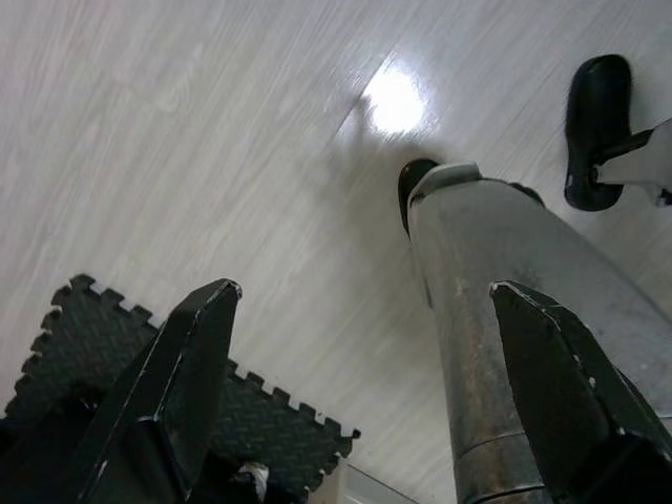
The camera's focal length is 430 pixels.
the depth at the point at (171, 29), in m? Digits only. 0.547
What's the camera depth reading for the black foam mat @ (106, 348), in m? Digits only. 0.692
